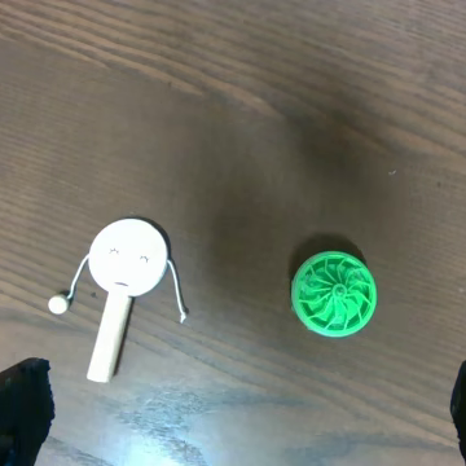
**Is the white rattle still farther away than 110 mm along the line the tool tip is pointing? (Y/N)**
Y

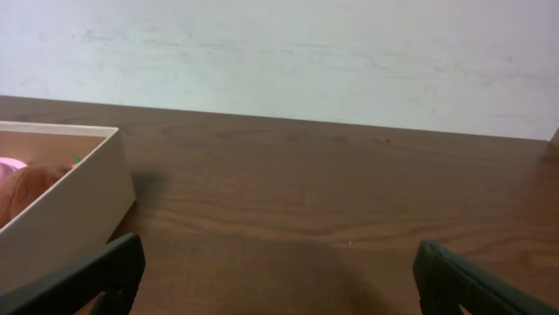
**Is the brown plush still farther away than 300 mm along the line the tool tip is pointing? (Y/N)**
N

